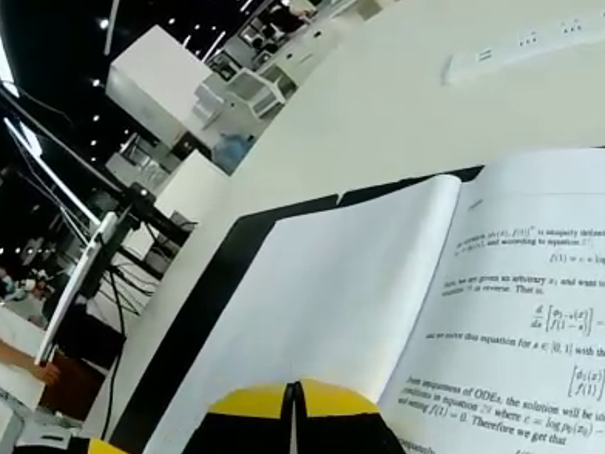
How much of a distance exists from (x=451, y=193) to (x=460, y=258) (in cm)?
3.9

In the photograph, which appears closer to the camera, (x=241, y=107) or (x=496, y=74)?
(x=496, y=74)

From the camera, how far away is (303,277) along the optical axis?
7.91 inches

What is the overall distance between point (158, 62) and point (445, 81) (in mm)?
4709

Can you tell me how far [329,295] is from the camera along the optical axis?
16.8 centimetres

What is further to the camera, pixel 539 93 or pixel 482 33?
pixel 482 33

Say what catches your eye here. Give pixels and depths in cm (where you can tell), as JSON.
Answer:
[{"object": "blank page", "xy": [321, 297], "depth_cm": 17.1}, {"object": "printed page", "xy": [599, 328]}]

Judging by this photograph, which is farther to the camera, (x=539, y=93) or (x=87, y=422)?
(x=87, y=422)

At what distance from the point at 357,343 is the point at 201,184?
190.4cm

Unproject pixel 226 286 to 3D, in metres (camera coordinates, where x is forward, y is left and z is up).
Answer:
(0.287, 0.069, -0.054)

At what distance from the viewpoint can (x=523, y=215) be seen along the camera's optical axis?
0.10 metres

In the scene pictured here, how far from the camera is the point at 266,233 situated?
0.30 meters

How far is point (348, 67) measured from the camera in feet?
1.68

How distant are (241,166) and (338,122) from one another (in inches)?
11.07

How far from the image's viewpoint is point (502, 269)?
0.10 meters

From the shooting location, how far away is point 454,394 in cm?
8.2

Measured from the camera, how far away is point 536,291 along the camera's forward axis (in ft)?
0.27

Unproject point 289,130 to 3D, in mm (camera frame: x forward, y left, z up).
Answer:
(497, 20, 152)
